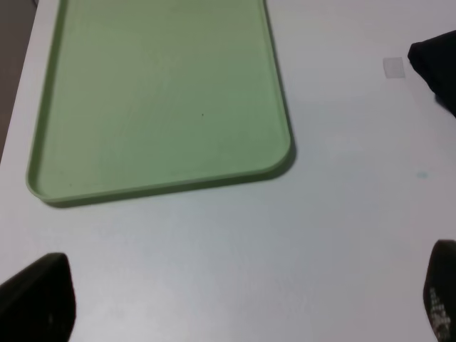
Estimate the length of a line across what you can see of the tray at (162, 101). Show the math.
True size ≈ 26.9 cm
Edges: (41, 101), (283, 101)
Size in pixels = 283 - 41 = 242 px
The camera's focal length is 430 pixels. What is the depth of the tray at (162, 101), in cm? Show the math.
Distance = focal length · true size / size in pixels = 430 · 26.9 / 242 = 47.8 cm
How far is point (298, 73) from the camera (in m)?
0.481
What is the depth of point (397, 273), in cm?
35.4
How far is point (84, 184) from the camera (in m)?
0.434
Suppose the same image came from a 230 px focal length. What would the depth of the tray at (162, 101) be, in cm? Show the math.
Distance = focal length · true size / size in pixels = 230 · 26.9 / 242 = 25.6 cm
